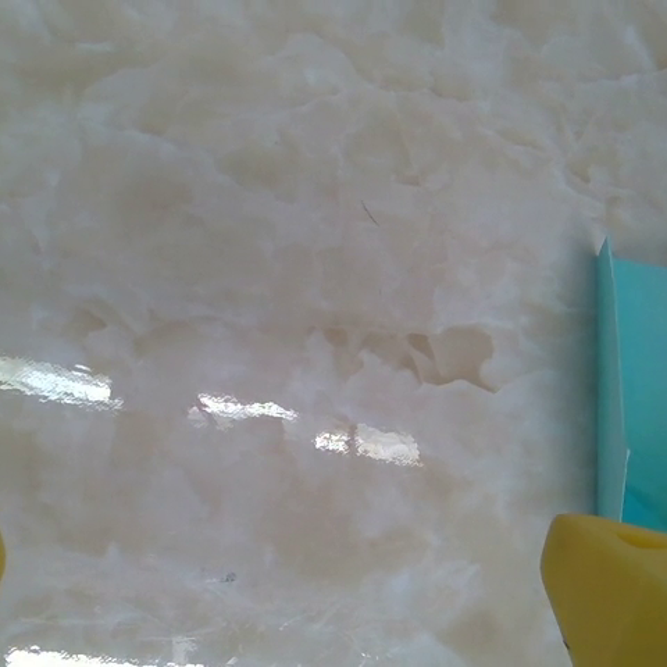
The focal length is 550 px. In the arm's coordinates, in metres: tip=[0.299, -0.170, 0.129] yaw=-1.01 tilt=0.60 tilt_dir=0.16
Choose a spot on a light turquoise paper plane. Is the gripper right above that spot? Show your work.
Light turquoise paper plane: at (659, 313)
Spot straight below the gripper: (192, 455)
Offset right in the image: about 0.217 m
Offset up in the image: about 0.061 m
Image right, in the arm's axes = (cos(yaw), sin(yaw)) = (cos(-1.01), sin(-1.01)) = (0.532, -0.847)
Image up, in the arm's axes = (-sin(yaw), cos(yaw)) = (0.847, 0.532)
Move = offset right * image right + offset up * image up = 0.217 * (0.532, -0.847) + 0.061 * (0.847, 0.532) = (0.167, -0.151) m
Target = tip + move = (0.299, -0.170) + (0.167, -0.151) = (0.466, -0.321) m
Length of the move = sqrt(0.167^2 + (-0.151)^2) = 0.225 m
Lined up (within 0.02 m)? 0.225 >= 0.02, so no
